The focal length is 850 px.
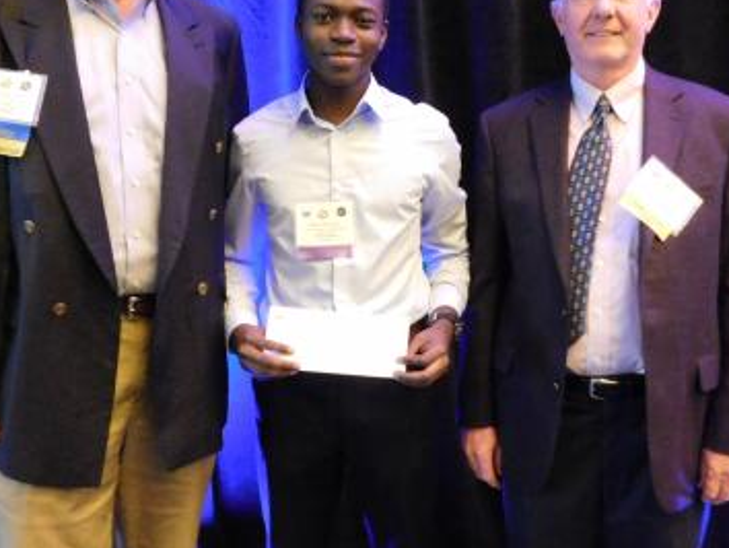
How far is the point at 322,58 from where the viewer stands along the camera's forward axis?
1.76 metres

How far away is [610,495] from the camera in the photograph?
5.96ft

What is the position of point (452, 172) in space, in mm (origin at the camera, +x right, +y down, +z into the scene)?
(200, -235, 1935)

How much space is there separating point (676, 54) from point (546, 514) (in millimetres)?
1391

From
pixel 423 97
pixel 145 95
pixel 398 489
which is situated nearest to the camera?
pixel 145 95

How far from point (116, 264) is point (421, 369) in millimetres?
643

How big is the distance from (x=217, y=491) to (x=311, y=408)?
0.93 m

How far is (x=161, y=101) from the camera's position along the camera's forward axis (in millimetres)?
1642

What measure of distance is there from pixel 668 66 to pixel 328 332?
141cm

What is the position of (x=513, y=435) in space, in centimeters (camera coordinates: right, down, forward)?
(32, 34, 184)

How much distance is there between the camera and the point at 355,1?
68.2 inches

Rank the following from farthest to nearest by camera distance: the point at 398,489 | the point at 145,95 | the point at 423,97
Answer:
the point at 423,97 → the point at 398,489 → the point at 145,95

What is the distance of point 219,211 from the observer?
1746 mm

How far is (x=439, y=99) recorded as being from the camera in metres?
2.50

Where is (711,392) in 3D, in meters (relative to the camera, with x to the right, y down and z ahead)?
(0.71, 0.24, 1.77)

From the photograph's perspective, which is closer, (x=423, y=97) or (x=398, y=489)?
(x=398, y=489)

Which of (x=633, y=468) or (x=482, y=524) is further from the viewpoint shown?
(x=482, y=524)

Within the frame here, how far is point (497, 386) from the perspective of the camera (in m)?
1.89

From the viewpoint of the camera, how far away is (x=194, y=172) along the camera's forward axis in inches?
64.5

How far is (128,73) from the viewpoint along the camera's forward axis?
161cm

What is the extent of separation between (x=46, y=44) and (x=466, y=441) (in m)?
1.21

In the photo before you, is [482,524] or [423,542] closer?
[423,542]

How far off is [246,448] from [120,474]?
0.87 meters
